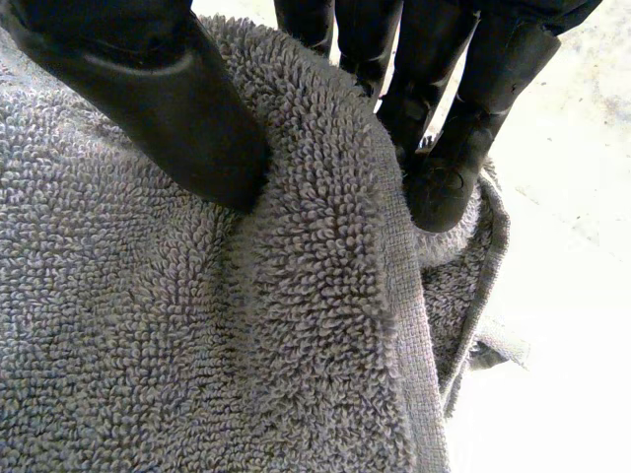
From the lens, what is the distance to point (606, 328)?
1.211 feet

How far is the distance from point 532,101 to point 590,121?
8.0 centimetres

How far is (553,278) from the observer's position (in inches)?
16.45

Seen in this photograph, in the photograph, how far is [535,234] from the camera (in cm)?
50.8

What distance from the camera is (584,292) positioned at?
1.389ft

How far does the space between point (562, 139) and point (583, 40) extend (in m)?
0.129

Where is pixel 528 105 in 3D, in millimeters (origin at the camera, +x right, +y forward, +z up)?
(318, 565, 187)

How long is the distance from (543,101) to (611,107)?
0.269 ft

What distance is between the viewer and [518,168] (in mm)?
600

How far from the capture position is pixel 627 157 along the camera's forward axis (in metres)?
0.529

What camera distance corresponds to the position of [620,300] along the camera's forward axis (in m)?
0.449

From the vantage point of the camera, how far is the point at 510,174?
60.8 cm

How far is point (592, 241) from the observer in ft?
1.917

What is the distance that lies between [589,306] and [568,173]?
0.256 meters

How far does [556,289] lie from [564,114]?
29.2 centimetres

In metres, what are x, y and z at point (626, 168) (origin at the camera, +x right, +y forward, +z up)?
(0.437, 0.534, 0.089)

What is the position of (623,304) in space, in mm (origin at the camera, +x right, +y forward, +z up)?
(354, 437, -82)
